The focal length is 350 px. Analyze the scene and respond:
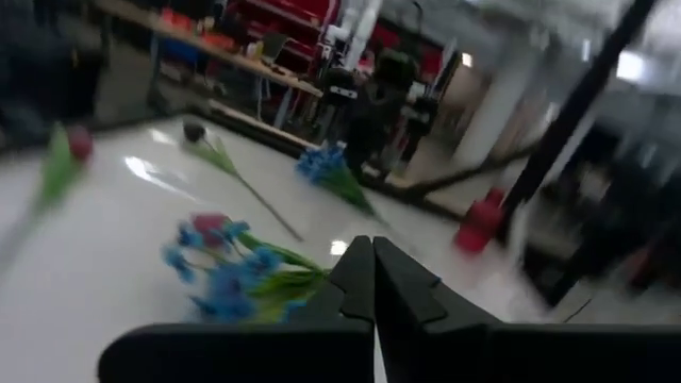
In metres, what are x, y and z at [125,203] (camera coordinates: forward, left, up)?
(0.386, 0.246, -0.010)

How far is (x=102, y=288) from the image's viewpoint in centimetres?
27.7

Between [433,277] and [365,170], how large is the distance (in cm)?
69.7

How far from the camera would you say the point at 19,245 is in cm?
28.3

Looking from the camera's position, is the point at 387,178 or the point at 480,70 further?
the point at 480,70

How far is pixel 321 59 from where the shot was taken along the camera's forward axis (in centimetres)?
281.1

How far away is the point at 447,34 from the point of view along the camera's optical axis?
4.438 m

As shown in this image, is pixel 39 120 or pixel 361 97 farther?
pixel 39 120

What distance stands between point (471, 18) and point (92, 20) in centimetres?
429.8

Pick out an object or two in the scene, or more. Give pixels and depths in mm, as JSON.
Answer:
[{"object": "blue blossom", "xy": [321, 163], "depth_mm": 672}]

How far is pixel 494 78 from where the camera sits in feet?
15.052

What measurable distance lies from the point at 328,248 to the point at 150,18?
3098mm

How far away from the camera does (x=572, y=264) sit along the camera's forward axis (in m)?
0.792

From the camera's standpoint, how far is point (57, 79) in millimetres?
1953

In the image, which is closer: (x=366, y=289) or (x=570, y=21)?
(x=366, y=289)

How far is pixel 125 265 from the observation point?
1.009 feet

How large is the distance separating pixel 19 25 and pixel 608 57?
9.663 feet

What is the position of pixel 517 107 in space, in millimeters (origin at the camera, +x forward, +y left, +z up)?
(4684, -2391, 1186)
